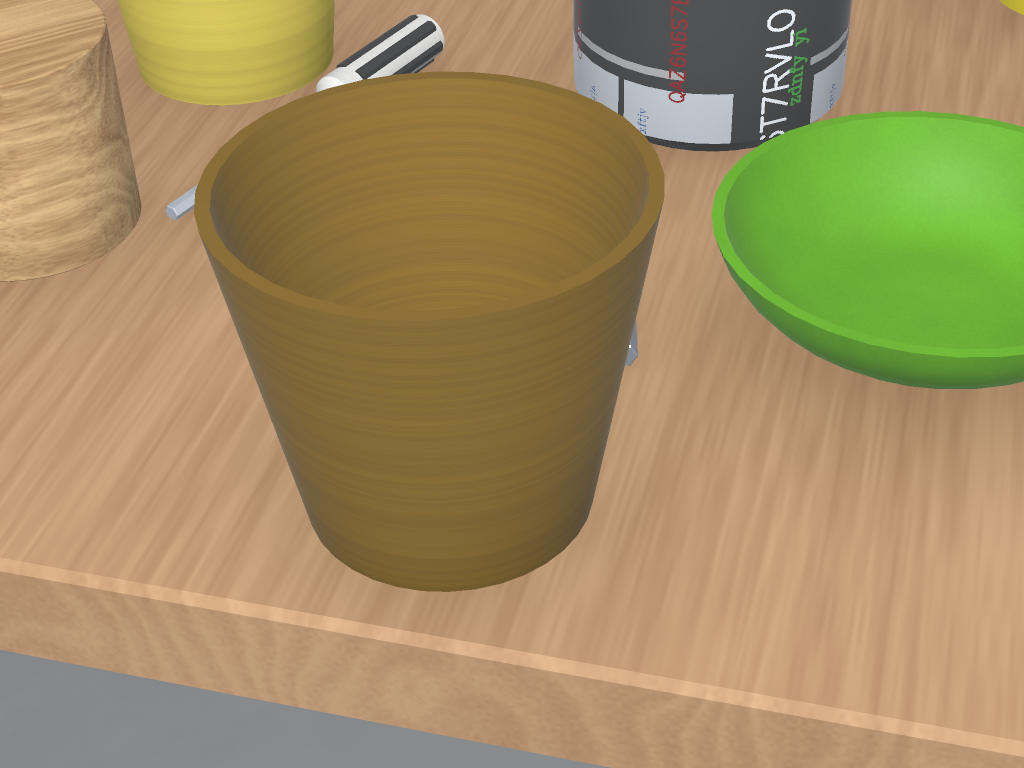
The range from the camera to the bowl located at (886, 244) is 44.3 cm.
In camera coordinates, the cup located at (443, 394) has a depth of 30.8 cm.
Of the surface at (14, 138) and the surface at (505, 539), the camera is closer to the surface at (505, 539).
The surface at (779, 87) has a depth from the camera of 47.4 cm.
